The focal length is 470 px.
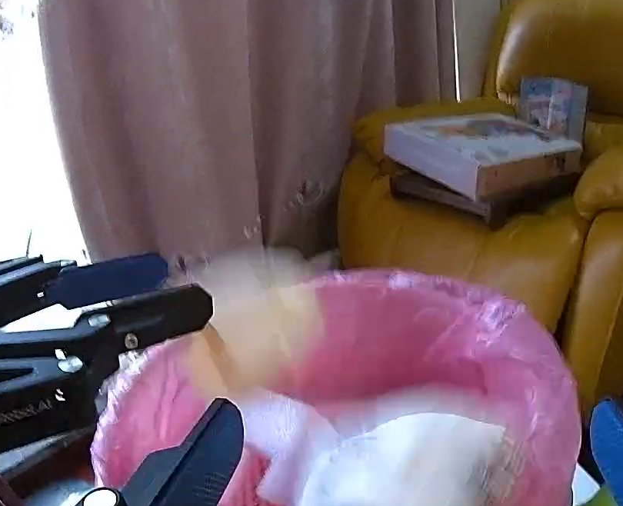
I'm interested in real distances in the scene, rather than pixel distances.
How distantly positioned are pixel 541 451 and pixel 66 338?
0.168 metres

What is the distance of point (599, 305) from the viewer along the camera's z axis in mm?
703

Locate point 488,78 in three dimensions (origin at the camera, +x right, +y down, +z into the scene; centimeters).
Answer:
(59.8, -63.3, 152.5)

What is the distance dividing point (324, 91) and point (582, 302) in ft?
3.047

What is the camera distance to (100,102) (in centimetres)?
93.5

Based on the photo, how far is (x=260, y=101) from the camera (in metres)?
1.240

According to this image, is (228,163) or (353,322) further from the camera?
(228,163)

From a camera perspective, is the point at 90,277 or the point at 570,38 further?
the point at 570,38

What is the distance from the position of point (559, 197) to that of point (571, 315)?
1.077ft

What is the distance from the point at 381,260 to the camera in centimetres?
113.1

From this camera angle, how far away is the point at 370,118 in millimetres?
1272

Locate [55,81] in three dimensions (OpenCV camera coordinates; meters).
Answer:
(-0.547, -0.349, 0.839)

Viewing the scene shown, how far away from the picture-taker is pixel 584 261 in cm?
73.7

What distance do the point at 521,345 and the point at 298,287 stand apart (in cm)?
17.4

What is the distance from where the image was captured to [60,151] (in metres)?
0.898

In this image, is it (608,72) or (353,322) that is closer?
(353,322)

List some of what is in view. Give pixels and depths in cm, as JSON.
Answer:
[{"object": "yellow armchair", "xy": [613, 203], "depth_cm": 71.1}]

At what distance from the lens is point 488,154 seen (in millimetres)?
902
